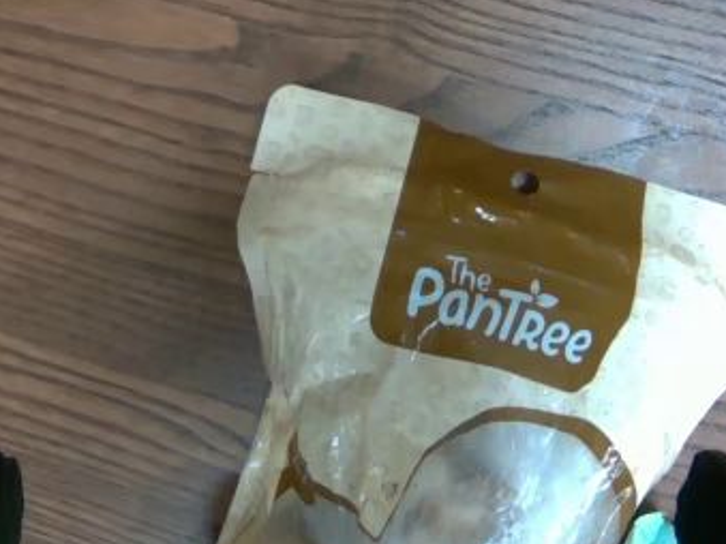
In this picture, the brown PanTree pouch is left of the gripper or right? right
